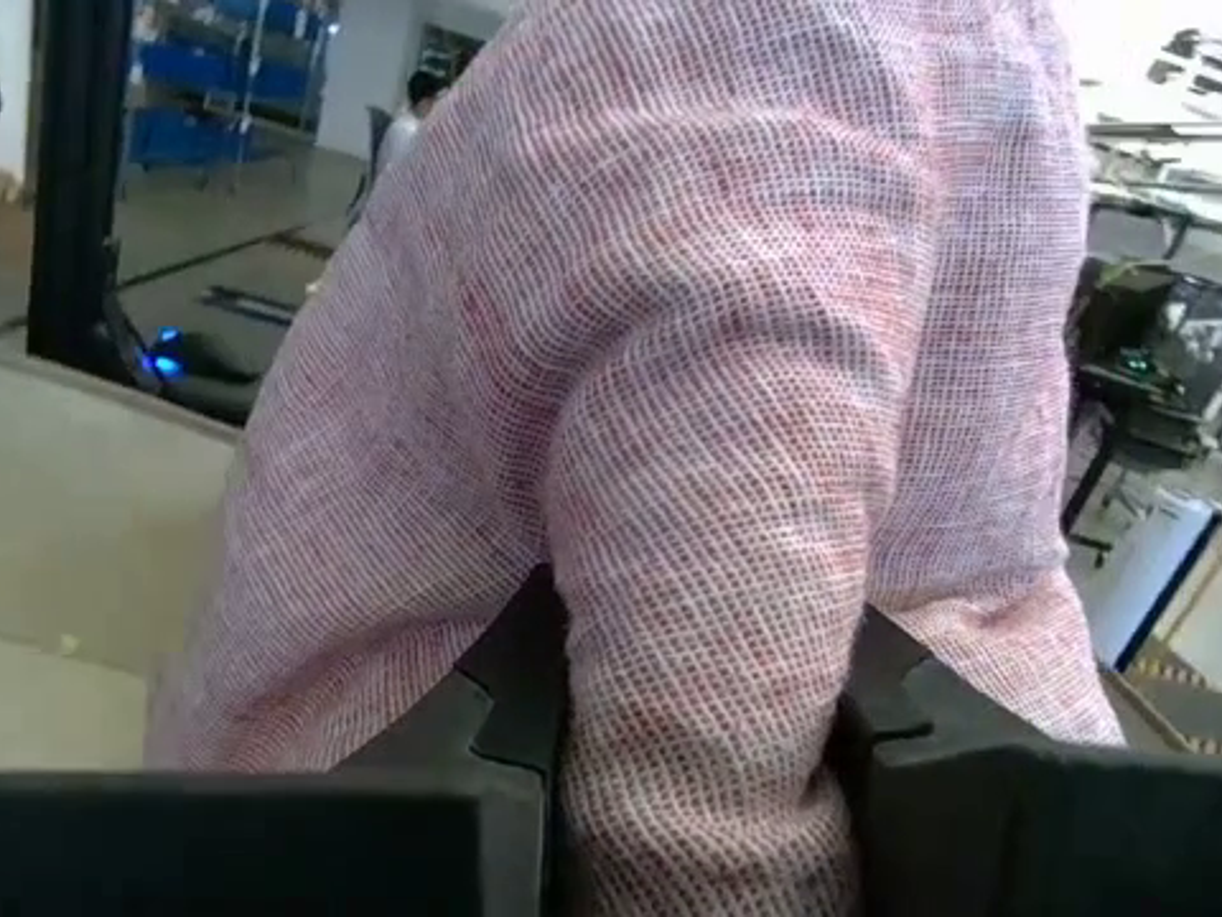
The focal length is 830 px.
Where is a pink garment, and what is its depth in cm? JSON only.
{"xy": [691, 612], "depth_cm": 7.4}
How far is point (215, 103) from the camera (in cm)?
421.0
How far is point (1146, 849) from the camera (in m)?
0.037
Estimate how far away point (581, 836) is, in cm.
7.2
